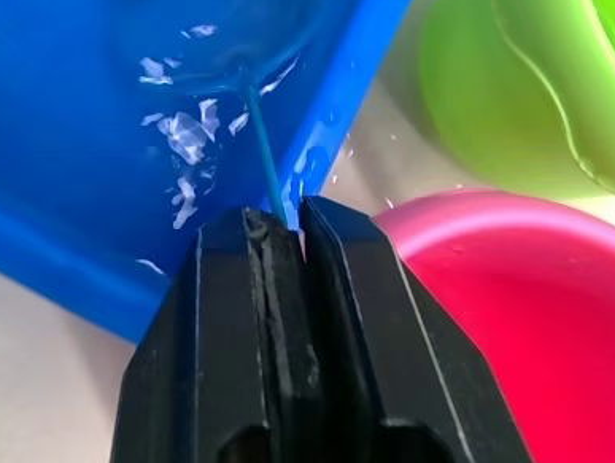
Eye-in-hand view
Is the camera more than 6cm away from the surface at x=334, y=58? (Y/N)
Y.

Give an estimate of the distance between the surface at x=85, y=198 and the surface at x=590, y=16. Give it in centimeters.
My estimate is 12.9cm.

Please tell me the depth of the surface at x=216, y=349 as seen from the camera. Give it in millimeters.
Looks like 61mm.

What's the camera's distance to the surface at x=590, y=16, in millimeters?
118mm, roughly.

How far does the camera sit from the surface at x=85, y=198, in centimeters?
About 16.7cm.

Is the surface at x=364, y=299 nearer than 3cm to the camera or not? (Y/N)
N.

